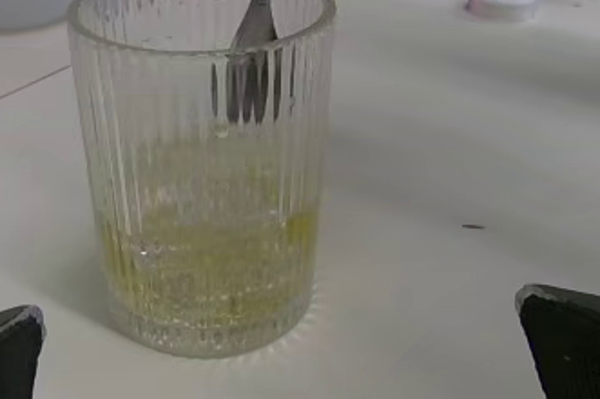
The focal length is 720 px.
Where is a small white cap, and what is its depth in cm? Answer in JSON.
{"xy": [492, 0], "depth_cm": 41.4}
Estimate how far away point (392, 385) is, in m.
0.204
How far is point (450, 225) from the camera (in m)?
0.263
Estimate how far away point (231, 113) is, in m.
0.180
